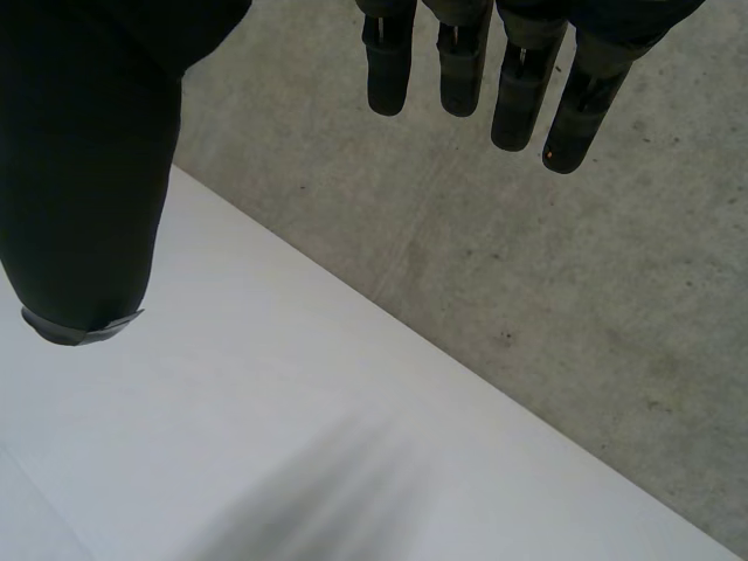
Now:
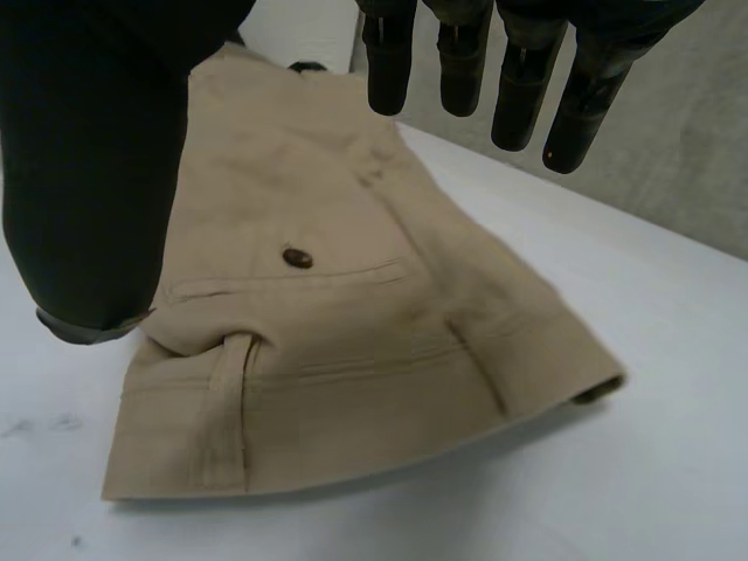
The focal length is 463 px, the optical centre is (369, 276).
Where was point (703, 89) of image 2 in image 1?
[423, 214]
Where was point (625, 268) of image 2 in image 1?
[331, 351]
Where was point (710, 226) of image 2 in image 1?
[422, 319]
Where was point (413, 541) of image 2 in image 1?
out of view
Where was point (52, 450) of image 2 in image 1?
out of view
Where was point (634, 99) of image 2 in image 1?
[380, 210]
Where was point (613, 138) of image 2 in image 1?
[364, 237]
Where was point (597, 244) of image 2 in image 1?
[319, 328]
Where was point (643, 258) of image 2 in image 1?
[353, 343]
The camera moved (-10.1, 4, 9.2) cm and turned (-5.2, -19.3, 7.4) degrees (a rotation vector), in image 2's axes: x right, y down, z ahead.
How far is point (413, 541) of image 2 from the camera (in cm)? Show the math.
In image 1: out of view, so can't triangulate
Estimated depth ≈ 21.6 cm
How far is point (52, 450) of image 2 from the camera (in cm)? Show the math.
In image 1: out of view, so can't triangulate
Estimated depth ≈ 24.0 cm
